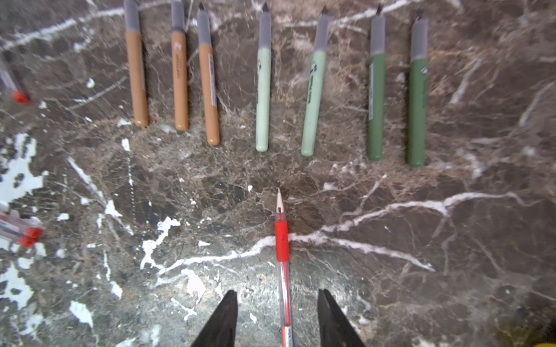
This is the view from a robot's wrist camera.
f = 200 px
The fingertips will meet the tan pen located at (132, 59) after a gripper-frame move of 134mm to the left, 95mm up and 135mm forward.
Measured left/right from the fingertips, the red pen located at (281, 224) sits 1mm to the left.
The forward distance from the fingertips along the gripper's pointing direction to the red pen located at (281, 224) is 61mm.
